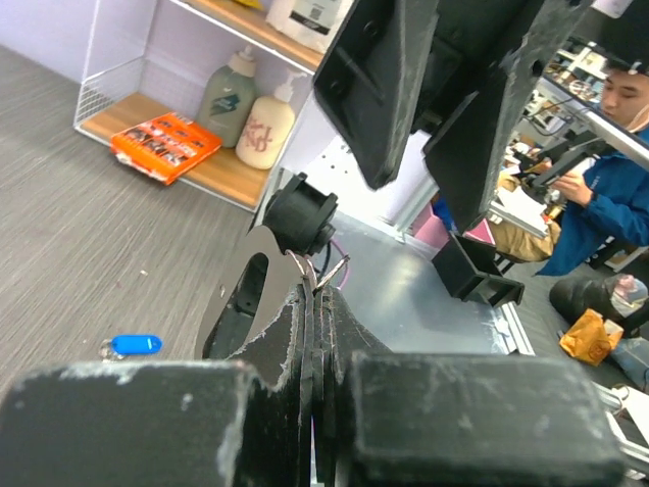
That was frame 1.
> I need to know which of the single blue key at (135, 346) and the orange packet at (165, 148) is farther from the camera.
the orange packet
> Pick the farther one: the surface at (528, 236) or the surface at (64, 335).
the surface at (528, 236)
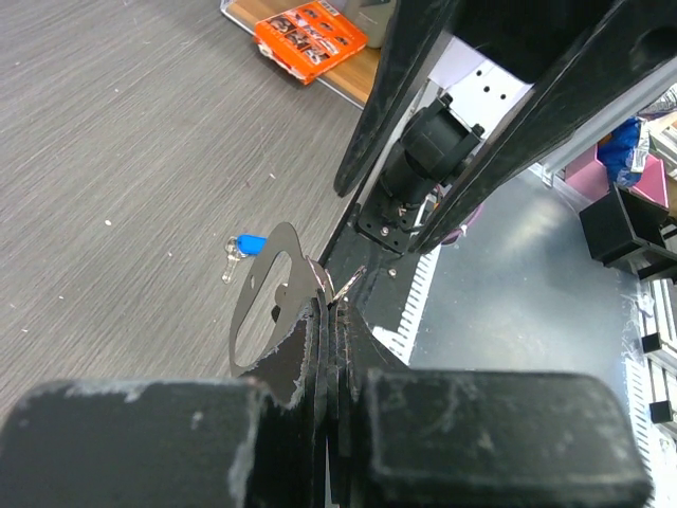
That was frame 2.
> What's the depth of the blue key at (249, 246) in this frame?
0.428 metres
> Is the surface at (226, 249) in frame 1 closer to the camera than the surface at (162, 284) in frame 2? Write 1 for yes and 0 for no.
0
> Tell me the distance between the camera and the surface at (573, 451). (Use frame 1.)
0.030 metres
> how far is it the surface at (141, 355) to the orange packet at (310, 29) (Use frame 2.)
0.507 metres
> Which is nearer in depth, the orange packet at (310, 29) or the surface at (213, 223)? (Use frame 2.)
the surface at (213, 223)
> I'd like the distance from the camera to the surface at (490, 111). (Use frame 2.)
0.424 metres
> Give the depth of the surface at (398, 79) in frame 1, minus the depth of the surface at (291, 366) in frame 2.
0.068 metres
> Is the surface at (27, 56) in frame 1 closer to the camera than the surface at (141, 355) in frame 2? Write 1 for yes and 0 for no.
0
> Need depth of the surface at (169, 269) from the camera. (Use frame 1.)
0.496 metres
